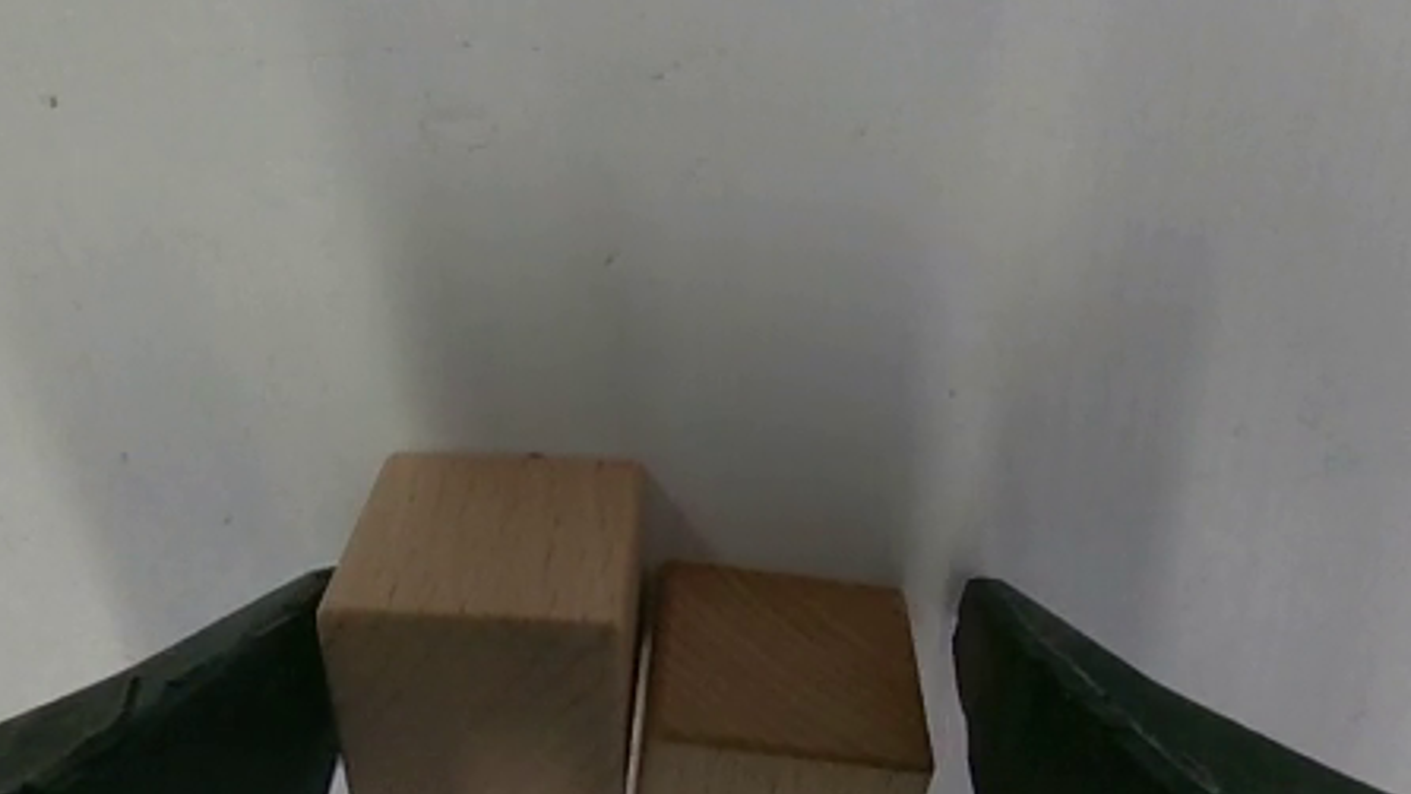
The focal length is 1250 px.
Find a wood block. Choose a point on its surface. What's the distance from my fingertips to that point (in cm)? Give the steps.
Where the fingertips would meet: pixel (651, 600), depth: about 14.9 cm
Wood block: pixel (476, 618), depth: about 11.9 cm
Ahead = object depth - fingertip depth = 11.9 - 14.9 = -3.0 cm
Right of the fingertips: about -1.6 cm
Down from the fingertips: about -0.2 cm
Distance = sqrt(ahead^2 + right^2 + down^2) = sqrt((-3.0)^2 + (-1.6)^2 + (-0.2)^2) = 3.4 cm
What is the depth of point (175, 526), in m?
0.151
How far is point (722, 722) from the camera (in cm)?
12.7
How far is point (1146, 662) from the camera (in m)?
0.156
